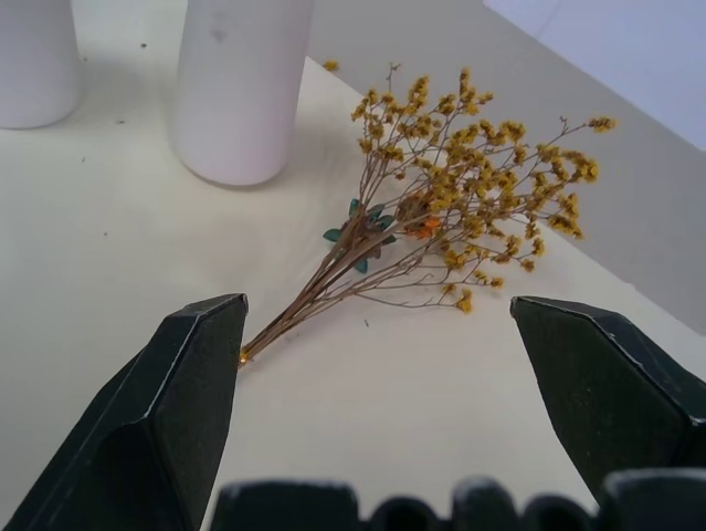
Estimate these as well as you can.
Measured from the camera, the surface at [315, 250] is 12 inches away.
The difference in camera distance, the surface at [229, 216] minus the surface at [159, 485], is 9 inches.
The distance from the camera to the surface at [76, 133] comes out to 11 inches.
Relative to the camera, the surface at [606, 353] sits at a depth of 3 inches.
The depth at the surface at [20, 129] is 11 inches.
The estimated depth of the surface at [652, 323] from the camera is 17 inches.
